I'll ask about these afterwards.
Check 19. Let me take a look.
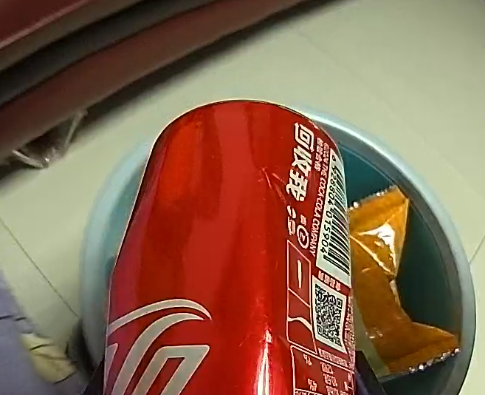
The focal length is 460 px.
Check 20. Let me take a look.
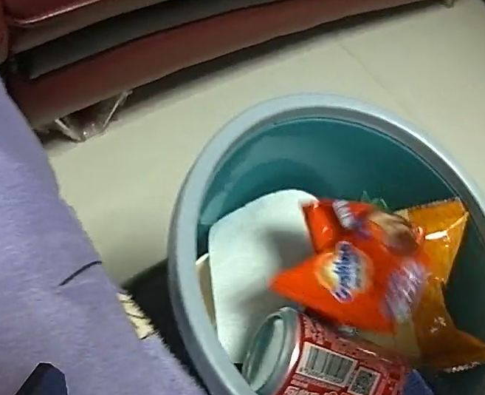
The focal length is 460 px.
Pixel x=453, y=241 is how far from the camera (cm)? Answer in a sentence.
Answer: That's 28 centimetres.
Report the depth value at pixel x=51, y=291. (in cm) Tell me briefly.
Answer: Estimated at 13 centimetres.
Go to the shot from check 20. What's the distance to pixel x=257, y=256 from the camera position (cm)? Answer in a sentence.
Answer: The camera is 30 centimetres from pixel x=257, y=256.
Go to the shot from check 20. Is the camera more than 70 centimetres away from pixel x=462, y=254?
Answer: Nope.
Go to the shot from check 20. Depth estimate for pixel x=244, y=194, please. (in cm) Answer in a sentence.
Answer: That's 31 centimetres.
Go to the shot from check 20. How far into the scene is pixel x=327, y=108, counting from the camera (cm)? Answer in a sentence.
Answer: That's 29 centimetres.
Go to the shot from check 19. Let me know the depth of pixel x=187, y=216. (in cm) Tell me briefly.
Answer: Looks like 10 centimetres.
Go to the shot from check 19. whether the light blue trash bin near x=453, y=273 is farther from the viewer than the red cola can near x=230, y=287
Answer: Yep.
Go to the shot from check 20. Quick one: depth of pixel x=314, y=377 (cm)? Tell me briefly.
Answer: Looks like 21 centimetres.
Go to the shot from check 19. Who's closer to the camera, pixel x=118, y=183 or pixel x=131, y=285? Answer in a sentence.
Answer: That's pixel x=131, y=285.
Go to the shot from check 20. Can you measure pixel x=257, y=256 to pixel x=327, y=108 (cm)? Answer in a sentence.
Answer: My estimate is 11 centimetres.
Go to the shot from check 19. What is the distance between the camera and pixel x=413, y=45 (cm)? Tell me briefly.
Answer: About 117 centimetres from the camera.
